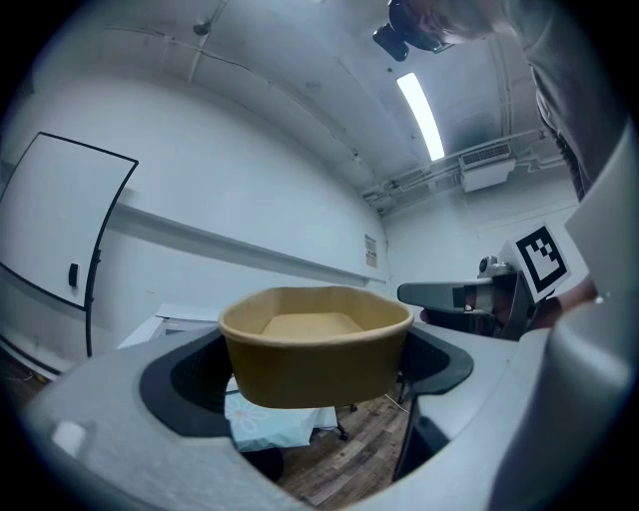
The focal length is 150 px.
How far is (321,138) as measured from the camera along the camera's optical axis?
1.737 meters

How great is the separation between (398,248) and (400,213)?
0.770 metres

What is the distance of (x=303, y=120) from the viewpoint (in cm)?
149.6

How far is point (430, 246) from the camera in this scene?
2.456m

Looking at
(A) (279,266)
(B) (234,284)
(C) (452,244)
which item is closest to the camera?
(B) (234,284)

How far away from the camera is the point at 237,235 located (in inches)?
42.62

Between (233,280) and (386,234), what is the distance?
9.993 feet

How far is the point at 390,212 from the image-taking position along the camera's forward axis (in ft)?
10.188

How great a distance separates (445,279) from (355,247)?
1767 millimetres

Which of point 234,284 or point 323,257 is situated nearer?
point 234,284

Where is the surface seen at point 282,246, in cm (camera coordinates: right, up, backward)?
(-33.7, 7.3, -135.5)

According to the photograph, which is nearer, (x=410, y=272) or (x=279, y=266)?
(x=279, y=266)

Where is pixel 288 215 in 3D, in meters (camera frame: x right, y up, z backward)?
(-0.309, 0.391, -1.465)

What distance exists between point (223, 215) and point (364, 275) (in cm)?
202.3

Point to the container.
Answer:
(315, 345)

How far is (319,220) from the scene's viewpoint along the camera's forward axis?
1776mm

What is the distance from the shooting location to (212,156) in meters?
0.990

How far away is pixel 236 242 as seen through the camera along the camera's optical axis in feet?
3.646
